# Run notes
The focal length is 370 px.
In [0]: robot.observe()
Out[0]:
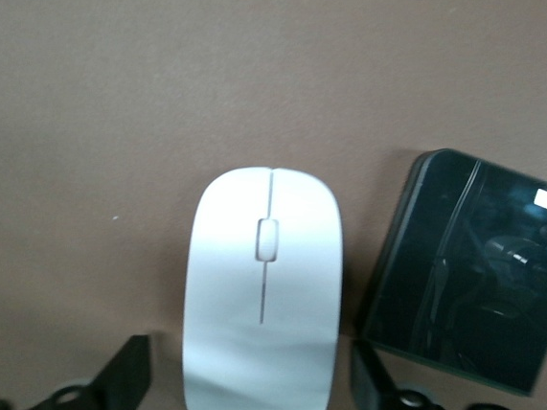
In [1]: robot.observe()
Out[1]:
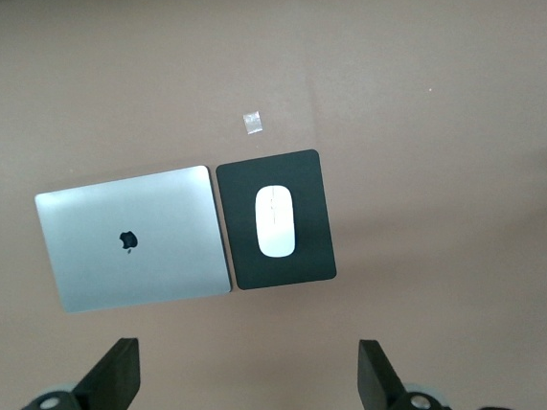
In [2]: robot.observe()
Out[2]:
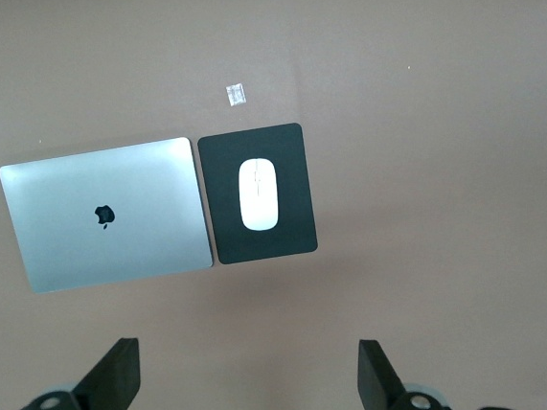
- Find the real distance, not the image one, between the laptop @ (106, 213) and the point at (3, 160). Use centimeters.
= 18.2
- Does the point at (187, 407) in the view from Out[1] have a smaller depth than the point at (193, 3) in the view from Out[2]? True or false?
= False
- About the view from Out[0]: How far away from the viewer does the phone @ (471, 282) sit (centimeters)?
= 14.4
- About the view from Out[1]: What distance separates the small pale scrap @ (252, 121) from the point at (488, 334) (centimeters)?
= 49.9
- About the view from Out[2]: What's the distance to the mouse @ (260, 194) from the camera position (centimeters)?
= 57.6
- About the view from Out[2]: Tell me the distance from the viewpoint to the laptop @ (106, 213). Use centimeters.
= 58.7
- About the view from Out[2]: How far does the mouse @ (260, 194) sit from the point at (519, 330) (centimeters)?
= 50.6
